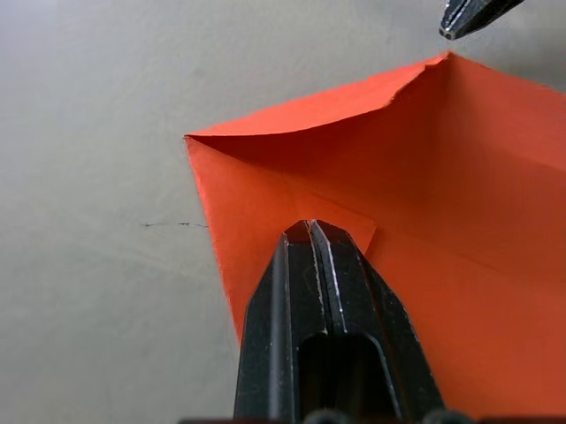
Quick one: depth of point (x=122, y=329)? 8.9 centimetres
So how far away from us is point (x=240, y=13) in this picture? 17.0 centimetres
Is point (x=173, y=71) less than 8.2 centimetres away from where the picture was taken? no
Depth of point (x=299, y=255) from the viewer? 7.3 centimetres
